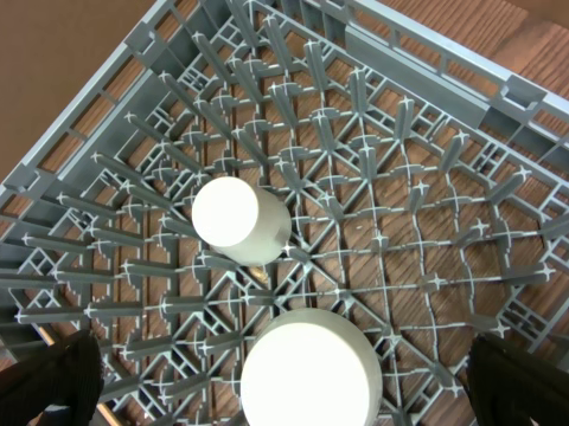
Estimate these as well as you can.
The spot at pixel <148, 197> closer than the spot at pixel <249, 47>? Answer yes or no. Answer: Yes.
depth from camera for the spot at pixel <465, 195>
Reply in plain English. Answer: The photo places the spot at pixel <465, 195> at a depth of 37.1 centimeters.
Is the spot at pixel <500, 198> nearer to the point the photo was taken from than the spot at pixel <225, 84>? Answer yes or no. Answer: Yes.
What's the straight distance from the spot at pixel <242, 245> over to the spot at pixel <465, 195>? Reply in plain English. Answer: The estimated distance from the spot at pixel <465, 195> to the spot at pixel <242, 245> is 22.2 centimeters.
